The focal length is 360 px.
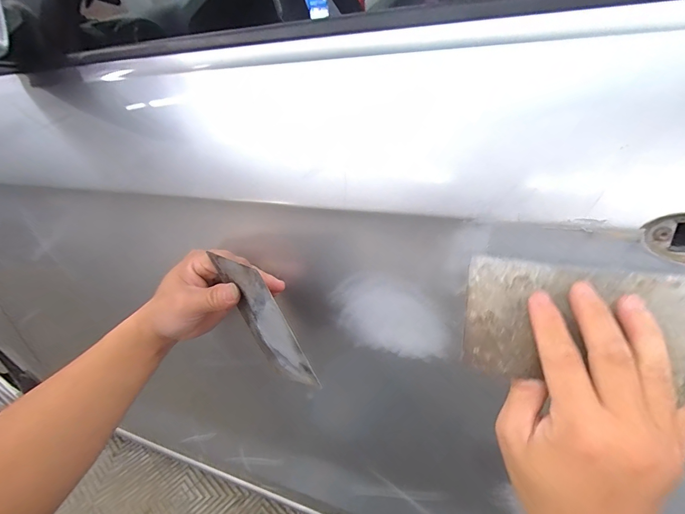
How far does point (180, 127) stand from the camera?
1.375 feet

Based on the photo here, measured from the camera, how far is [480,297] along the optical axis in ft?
0.77

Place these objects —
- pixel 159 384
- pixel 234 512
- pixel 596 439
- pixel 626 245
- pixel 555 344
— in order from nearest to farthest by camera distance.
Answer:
pixel 596 439
pixel 555 344
pixel 626 245
pixel 159 384
pixel 234 512

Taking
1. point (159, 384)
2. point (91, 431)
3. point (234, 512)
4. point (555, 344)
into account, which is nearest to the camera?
point (555, 344)

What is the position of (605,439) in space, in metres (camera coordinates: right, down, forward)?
(0.123, 0.086, 0.169)

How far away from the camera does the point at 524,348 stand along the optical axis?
21.8 centimetres

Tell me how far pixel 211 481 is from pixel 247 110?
0.89 meters

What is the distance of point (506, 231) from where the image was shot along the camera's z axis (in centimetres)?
25.1

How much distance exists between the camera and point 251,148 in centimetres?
49.5

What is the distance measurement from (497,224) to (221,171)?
1.341ft

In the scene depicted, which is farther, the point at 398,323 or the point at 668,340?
the point at 398,323

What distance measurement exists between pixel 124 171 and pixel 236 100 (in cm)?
33.9

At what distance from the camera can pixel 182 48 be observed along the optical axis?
32.2 centimetres

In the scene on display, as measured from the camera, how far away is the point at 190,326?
1.031ft

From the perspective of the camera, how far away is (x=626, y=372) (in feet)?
0.59

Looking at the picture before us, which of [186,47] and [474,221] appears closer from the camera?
[474,221]

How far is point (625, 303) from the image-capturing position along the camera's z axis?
203mm

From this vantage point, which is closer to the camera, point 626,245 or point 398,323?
point 626,245

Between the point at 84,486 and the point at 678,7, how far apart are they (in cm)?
124.3

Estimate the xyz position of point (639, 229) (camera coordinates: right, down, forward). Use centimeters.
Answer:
(18.4, -1.7, 22.3)

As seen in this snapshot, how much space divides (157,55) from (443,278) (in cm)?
33.6

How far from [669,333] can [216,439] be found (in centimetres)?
57.8

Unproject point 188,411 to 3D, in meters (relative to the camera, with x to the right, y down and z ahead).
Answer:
(-0.254, 0.254, 0.595)
